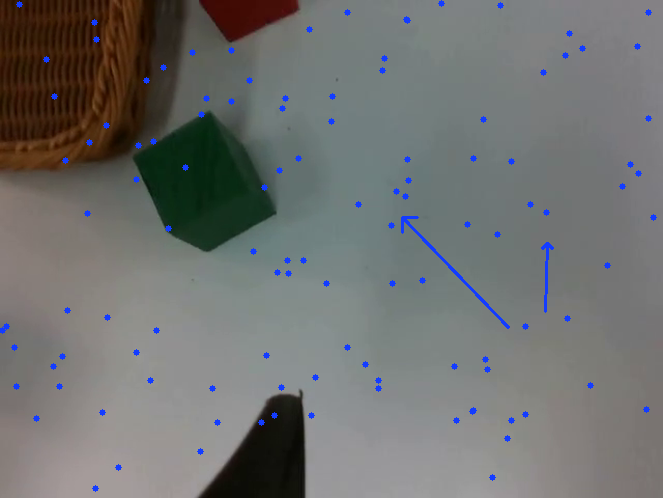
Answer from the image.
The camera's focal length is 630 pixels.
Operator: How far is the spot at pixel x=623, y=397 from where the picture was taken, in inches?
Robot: ~12.2 inches
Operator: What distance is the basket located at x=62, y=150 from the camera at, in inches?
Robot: ~12.9 inches
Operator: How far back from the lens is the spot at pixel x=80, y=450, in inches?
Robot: ~14.5 inches
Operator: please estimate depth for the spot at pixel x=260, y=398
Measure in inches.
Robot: ~13.8 inches
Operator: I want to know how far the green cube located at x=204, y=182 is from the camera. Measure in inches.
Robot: ~12.9 inches
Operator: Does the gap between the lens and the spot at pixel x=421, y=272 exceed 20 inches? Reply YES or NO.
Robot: NO
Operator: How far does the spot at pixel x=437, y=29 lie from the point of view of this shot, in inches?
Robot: ~14.5 inches
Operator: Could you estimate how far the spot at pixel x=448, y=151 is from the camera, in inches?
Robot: ~13.9 inches
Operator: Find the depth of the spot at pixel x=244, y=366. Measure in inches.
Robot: ~14.0 inches
